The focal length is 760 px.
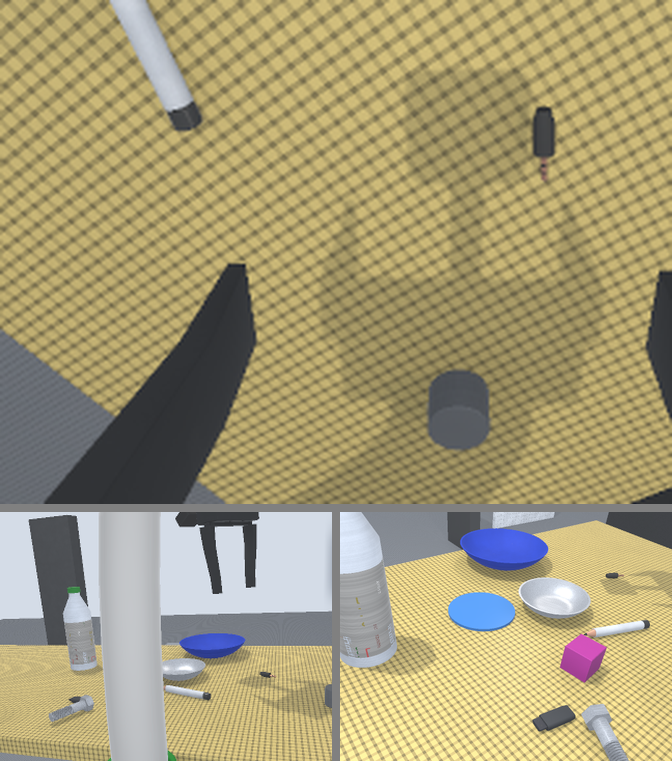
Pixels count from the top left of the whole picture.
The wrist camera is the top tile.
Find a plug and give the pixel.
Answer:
(543, 137)

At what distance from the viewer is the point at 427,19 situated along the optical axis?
12.63 inches

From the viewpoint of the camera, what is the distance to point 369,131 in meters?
0.354

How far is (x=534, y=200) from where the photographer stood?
0.361 meters

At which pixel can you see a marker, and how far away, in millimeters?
[128, 1], 324 millimeters

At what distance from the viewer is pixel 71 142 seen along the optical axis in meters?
0.380

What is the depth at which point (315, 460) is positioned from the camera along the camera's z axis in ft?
1.602

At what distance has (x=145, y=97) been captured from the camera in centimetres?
36.1

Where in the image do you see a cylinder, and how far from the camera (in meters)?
(459, 411), 0.406 meters
